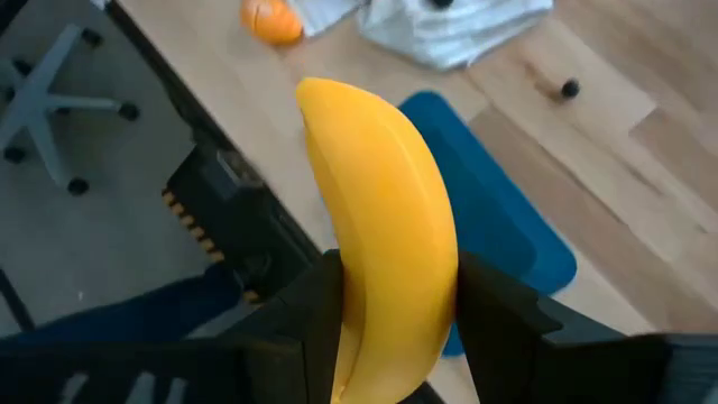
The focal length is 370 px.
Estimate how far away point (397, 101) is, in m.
0.364
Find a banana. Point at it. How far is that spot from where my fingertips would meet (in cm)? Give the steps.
Where the fingertips would meet: pixel (401, 265), depth ≈ 10.9 cm
Banana: pixel (377, 177), depth ≈ 8.5 cm
Forward = object depth - fingertip depth = 8.5 - 10.9 = -2.4 cm
Right of the fingertips ≈ -0.8 cm
Down from the fingertips ≈ -2.4 cm
Distance = √(forward² + right² + down²) = √((-2.4)² + (-0.8)² + (-2.4)²) = 3.5 cm
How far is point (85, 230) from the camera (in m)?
1.523
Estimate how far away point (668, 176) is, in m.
0.306
